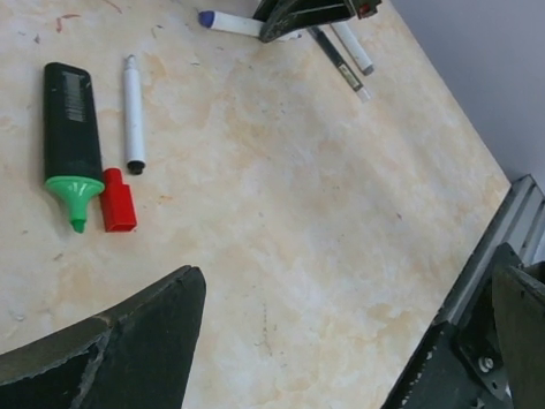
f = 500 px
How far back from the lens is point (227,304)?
12 in
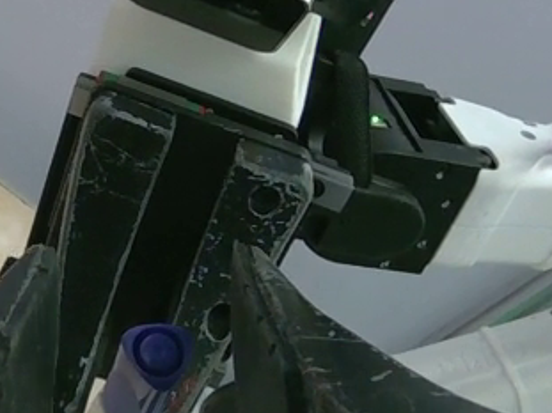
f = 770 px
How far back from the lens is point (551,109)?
28 in
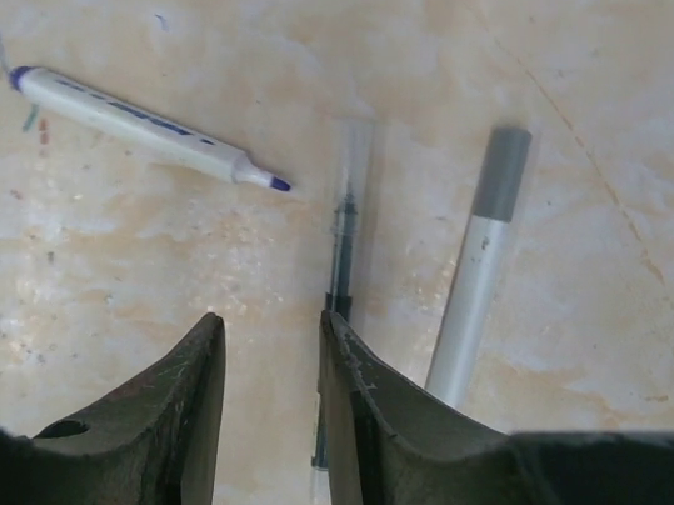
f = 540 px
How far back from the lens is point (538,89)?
7 in
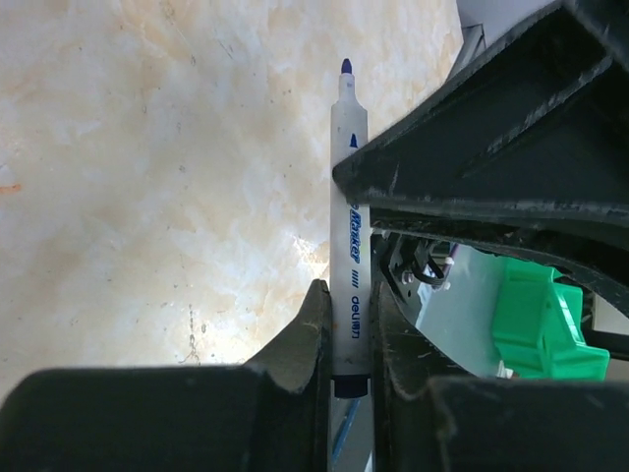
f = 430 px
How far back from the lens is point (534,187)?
4 in
